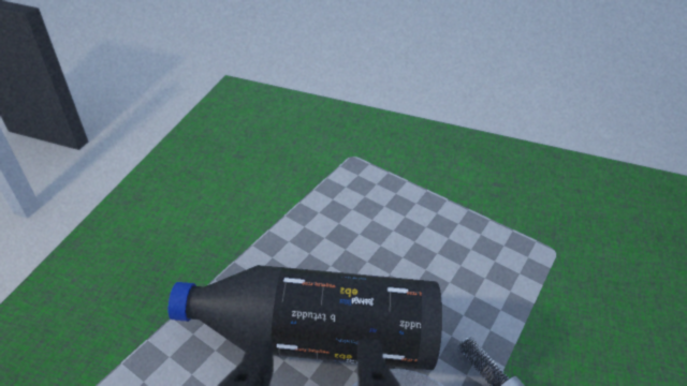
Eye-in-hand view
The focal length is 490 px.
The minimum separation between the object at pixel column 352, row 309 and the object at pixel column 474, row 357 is 24mm.
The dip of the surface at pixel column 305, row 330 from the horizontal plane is 54°.
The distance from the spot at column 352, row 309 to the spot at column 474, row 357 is 112mm.
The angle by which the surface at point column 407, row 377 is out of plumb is 30°.
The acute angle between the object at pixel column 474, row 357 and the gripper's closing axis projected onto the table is 57°.
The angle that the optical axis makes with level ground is 43°.
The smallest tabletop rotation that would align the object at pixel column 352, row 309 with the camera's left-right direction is 4°.
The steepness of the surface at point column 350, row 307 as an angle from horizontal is 21°.
